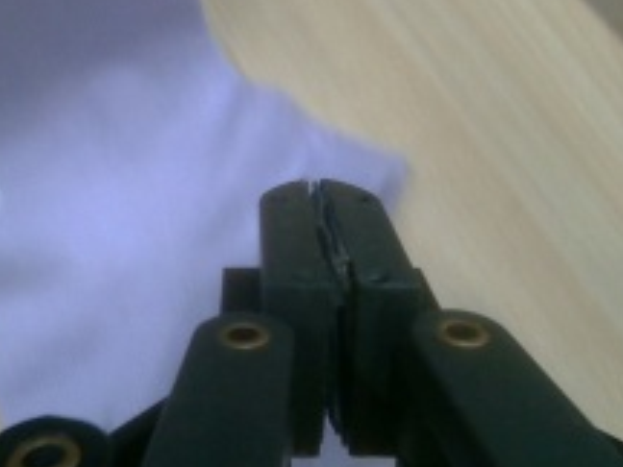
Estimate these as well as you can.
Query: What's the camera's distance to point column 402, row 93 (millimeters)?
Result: 161 millimeters.
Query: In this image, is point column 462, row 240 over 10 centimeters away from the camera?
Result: Yes.
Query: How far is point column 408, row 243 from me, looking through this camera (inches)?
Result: 5.8 inches.
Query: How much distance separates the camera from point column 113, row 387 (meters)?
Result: 0.110 meters.
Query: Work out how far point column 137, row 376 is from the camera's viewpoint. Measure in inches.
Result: 4.4 inches.
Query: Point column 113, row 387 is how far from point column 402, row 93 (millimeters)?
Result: 100 millimeters.
